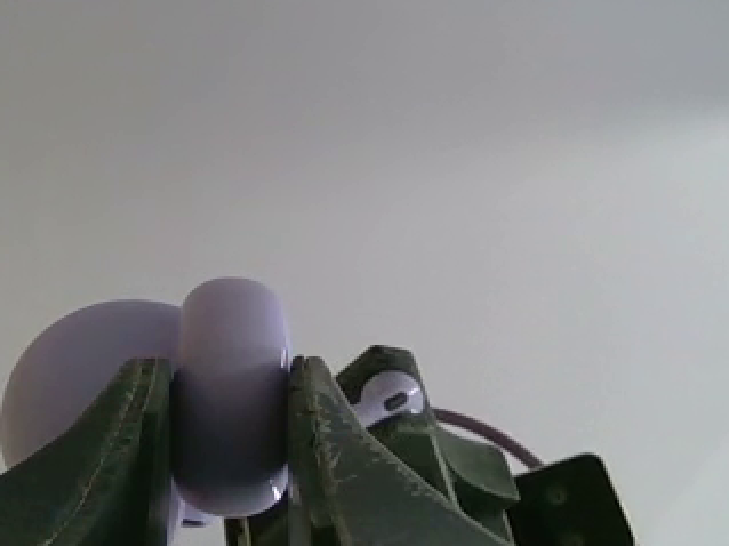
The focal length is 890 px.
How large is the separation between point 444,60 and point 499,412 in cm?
33.9

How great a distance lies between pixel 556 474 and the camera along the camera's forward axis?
34.4 centimetres

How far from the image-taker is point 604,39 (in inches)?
35.34

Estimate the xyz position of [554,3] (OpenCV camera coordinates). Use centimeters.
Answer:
(18.4, -26.5, 87.8)

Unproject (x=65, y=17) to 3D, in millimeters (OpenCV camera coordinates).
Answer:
(-255, -218, 726)

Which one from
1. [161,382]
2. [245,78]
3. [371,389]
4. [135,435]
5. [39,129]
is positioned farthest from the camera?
[245,78]

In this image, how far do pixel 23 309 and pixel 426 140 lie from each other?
1.287 ft

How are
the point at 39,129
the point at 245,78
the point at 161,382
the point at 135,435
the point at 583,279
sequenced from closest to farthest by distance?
the point at 135,435 → the point at 161,382 → the point at 39,129 → the point at 245,78 → the point at 583,279

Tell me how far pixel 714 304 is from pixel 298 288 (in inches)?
17.79

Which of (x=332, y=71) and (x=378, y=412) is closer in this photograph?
(x=378, y=412)

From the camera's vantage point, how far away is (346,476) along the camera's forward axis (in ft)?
0.307

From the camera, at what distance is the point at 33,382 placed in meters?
0.160

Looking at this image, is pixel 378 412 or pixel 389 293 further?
pixel 389 293

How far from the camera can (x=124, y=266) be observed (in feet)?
2.439

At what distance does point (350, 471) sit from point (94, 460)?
28 millimetres

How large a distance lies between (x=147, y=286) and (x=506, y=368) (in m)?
0.353

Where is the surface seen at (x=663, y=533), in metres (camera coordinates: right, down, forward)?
(0.303, 0.265, 0.952)

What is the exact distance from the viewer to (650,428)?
36.97 inches

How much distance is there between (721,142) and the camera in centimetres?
95.0

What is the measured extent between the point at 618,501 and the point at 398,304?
1.649ft

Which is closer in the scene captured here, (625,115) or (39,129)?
(39,129)

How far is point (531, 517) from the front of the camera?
0.339 metres

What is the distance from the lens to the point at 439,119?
2.763ft
